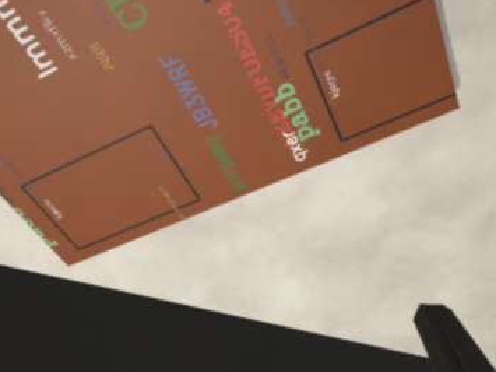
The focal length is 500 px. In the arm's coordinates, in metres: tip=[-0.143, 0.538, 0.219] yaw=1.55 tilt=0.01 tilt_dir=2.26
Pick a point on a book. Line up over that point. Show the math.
Book: at (173, 59)
Going straight down, the gripper lands at: (186, 45)
Gap right in the picture ≈ -0.005 m
Gap up in the picture ≈ -0.006 m
Picture right, in the arm's axes = (cos(yaw), sin(yaw)) = (cos(1.55), sin(1.55)) = (0.021, 1.000)
Picture up, in the arm's axes = (-sin(yaw), cos(yaw)) = (-1.000, 0.021)
Move = gap right · picture right + gap up · picture up = -0.005 · (0.021, 1.000) + (-0.006) · (-1.000, 0.021) = (0.006, -0.005) m
Target = tip + move = (-0.143, 0.538) + (0.006, -0.005) = (-0.137, 0.533) m
Length of the move = √(0.006² + (-0.005)²) = 0.008 m
Lined up already (within 0.02 m)? 0.008 < 0.02, so yes
